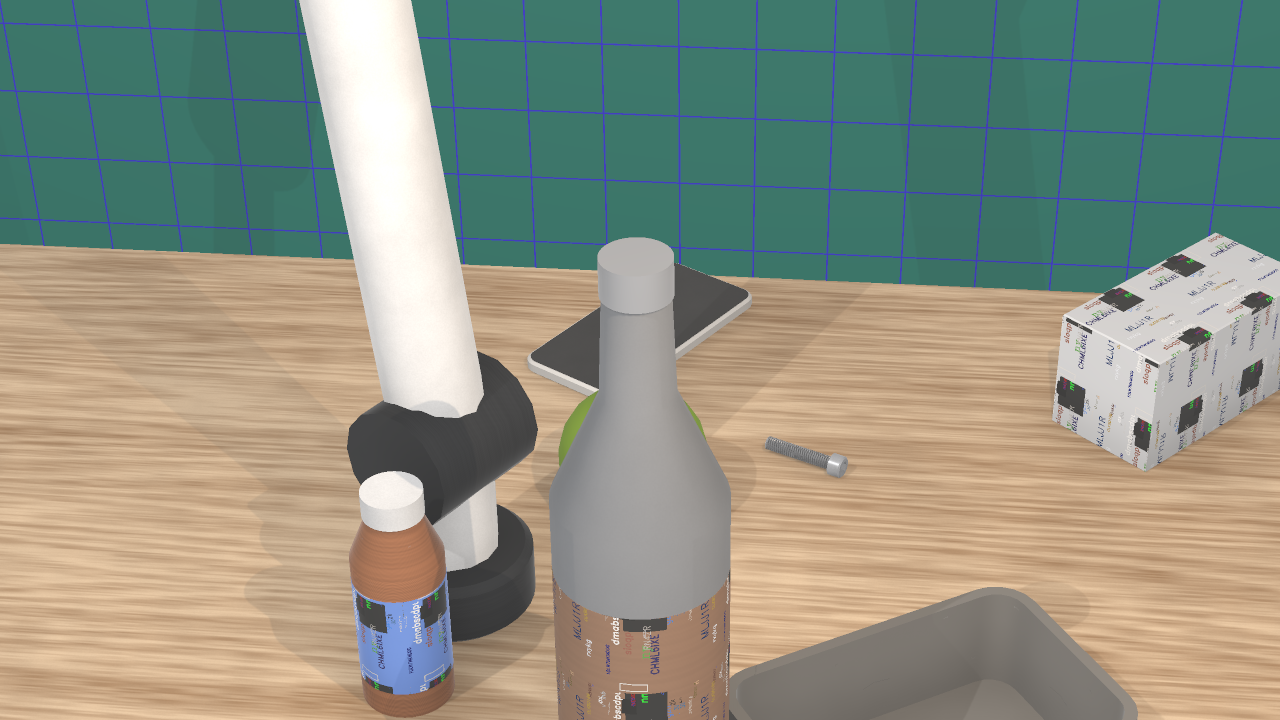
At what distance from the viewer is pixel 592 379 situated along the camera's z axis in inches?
52.98

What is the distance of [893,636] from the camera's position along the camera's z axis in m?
1.082

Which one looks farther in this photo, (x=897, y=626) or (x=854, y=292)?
(x=854, y=292)

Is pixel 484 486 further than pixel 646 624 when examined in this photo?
Yes

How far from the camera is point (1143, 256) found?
165.7 centimetres

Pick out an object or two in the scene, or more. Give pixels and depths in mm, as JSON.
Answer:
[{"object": "bottle", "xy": [640, 522], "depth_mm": 919}]

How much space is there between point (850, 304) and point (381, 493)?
45.1cm

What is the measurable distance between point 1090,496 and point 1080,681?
213 mm

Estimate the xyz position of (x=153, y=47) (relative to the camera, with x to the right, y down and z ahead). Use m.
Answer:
(-0.351, -0.226, 1.652)

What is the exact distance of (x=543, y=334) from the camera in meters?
1.403

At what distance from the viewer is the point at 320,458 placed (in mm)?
1297

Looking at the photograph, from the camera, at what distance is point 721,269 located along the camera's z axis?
1702mm

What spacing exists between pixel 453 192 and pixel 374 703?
25.35 inches

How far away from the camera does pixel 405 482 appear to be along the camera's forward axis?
3.517 ft

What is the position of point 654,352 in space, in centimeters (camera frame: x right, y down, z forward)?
(0.6, -0.3, 89.9)

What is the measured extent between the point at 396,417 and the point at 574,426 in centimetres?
14.0

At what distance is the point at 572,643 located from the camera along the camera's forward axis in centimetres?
96.6

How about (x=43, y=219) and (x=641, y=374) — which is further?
(x=43, y=219)
